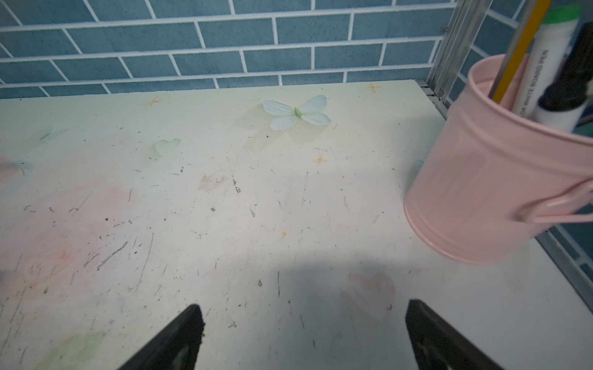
1. What's the left-right separation from the fingertips to the pink cup?
a) 11cm left b) 11cm right
b
2. How much does the wrist need to advance for the fingertips to be even with the pink cup?
a) 5cm b) 7cm c) 10cm
a
3. What's the vertical misalignment between the gripper heading and the pink cup, seen in the wrist cam?
a) 4cm down b) 4cm up
b
